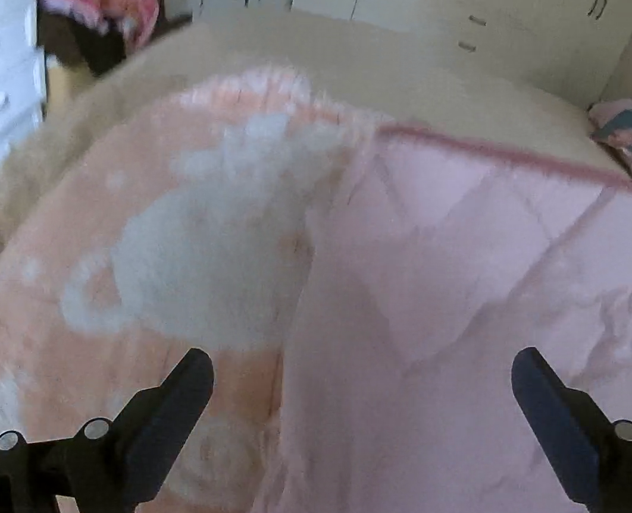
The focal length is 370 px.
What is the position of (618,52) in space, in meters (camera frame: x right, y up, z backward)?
(2.214, 1.567, -1.717)

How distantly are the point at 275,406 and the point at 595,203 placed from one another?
28.0 cm

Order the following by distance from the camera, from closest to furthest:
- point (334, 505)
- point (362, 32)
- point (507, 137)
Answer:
point (334, 505) < point (507, 137) < point (362, 32)

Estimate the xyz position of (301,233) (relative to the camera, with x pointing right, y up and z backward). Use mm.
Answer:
(-14, 22, -347)

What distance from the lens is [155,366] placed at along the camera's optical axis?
0.23 meters

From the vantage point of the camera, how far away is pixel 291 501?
0.17 m

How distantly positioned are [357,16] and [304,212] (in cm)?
225.4

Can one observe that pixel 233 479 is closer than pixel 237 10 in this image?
Yes

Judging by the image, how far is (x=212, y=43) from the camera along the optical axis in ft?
2.38

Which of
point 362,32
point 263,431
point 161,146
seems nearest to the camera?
point 263,431

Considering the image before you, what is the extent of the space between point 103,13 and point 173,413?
1.62m

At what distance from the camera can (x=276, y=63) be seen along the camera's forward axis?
0.68 metres

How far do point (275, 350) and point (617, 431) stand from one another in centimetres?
23.0

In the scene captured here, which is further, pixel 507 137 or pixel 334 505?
pixel 507 137

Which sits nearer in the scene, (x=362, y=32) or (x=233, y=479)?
(x=233, y=479)

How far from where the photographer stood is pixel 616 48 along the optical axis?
170.0 centimetres

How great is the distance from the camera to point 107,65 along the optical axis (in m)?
1.13

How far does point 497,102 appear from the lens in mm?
876

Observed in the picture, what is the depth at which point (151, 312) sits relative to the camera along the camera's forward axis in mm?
255

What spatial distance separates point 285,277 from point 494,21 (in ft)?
8.26

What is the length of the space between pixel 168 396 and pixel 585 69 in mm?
3065

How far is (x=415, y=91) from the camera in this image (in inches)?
28.90

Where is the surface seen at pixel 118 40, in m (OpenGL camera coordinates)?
(-0.851, 0.876, -1.164)
